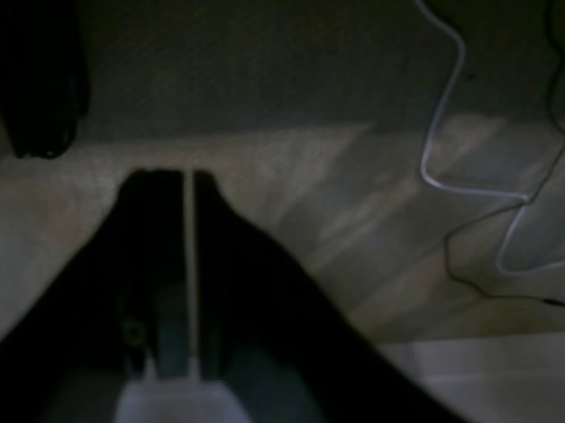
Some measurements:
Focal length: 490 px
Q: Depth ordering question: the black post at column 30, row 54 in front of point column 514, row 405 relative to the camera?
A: yes
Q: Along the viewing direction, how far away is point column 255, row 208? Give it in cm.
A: ~82.1 cm
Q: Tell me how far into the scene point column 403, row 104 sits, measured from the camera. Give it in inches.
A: ~28.7 in
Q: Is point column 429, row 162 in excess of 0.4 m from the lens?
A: yes
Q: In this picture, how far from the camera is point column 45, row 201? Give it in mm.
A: ~714 mm
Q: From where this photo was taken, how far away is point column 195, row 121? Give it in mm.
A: ~672 mm
